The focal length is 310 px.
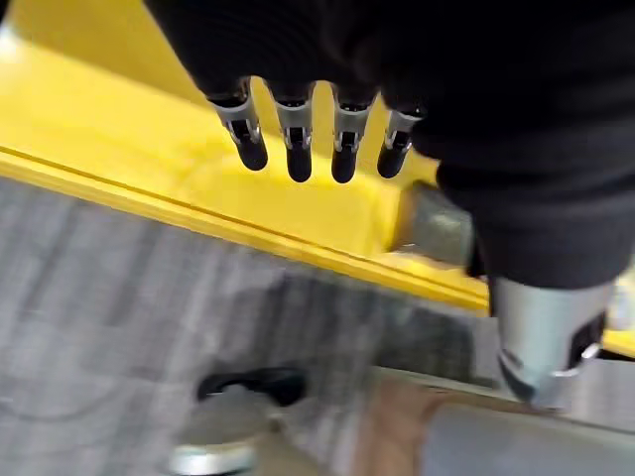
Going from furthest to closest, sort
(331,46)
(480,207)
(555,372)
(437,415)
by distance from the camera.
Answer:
(437,415) → (555,372) → (480,207) → (331,46)

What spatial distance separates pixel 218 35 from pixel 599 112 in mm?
81

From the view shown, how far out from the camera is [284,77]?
82 millimetres

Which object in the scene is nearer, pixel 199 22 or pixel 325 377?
pixel 199 22

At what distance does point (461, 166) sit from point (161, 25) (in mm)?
82

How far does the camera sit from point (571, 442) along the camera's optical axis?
305 millimetres

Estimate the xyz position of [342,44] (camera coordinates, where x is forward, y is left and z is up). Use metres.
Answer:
(0.061, -0.004, 0.041)

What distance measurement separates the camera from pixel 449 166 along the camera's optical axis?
0.308 ft

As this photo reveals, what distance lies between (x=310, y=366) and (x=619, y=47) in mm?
572

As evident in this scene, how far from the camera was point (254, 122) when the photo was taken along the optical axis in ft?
0.462

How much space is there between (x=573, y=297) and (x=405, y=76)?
0.126 metres

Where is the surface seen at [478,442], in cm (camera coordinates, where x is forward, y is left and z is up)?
(38.6, -19.1, -23.2)

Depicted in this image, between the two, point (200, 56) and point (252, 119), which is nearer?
point (200, 56)

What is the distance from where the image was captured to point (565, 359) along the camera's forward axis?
0.173m

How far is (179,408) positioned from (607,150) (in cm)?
58.5

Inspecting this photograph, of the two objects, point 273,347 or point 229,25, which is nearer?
point 229,25

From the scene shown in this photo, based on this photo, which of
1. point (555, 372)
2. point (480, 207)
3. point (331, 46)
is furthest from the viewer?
point (555, 372)

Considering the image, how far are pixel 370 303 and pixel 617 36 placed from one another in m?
0.569

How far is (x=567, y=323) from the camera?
0.492 ft

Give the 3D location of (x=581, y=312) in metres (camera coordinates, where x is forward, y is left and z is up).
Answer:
(0.143, -0.118, -0.026)

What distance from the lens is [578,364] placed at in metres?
0.177

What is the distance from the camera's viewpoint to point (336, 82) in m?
0.087

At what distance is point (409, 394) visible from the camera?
0.536 metres
